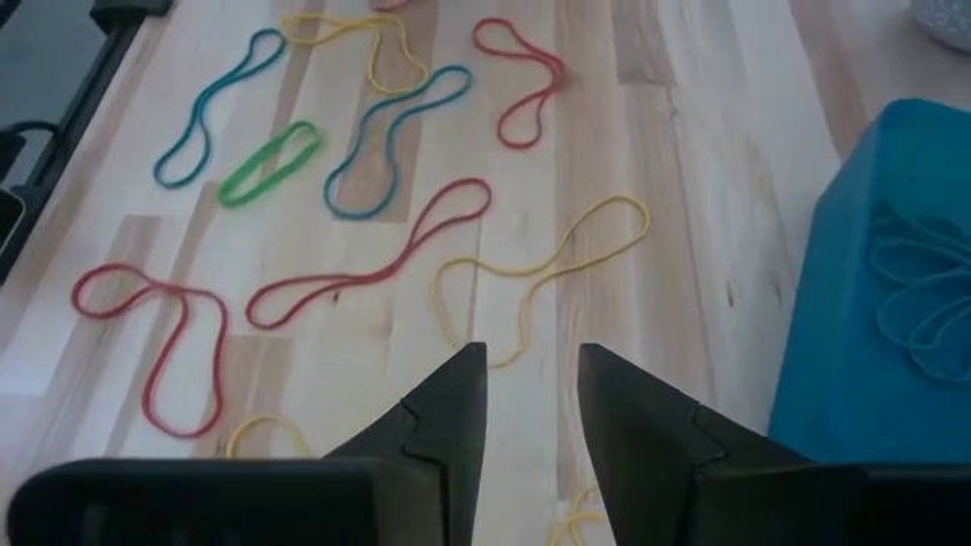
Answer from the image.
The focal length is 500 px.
The sideways correction needed to align the end effector with the teal bin near (874, 379) is 18.2 centimeters right.
Viewed through the wrist-mounted camera, the teal bin near (874, 379) is displaced vertically from the gripper's boresight by 7.8 centimeters down.
Along the camera's viewing axis, the teal bin near (874, 379) is 24.3 centimeters out.
